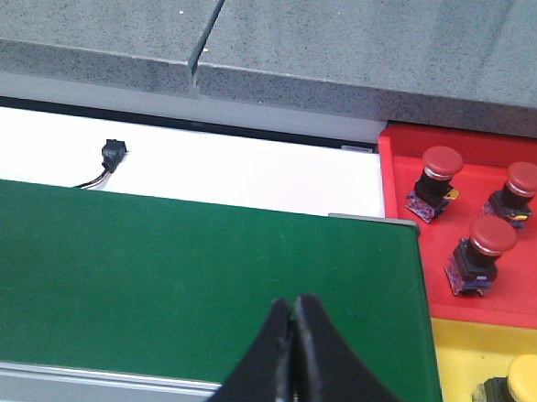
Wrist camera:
Q1. Which direction should a lid resting on the domed red button at pixel (443, 160) be shifted in the image to cover the yellow button at pixel (536, 384) instead, right or left?
1) right
2) left
A1. 1

Q2. Moving a pointer rightward across the image, is the yellow button at pixel (536, 384) reached after the domed red button at pixel (443, 160)?
1) no
2) yes
A2. 2

Q3. If the domed red button at pixel (443, 160) is ranked as more distant from the camera than the yellow button at pixel (536, 384), is that ranking correct or wrong?
1) wrong
2) correct
A3. 2

Q4. Would the yellow button at pixel (536, 384) have a smaller row number than the domed red button at pixel (443, 160) in an image array where row 0 is the top?
1) no
2) yes
A4. 1

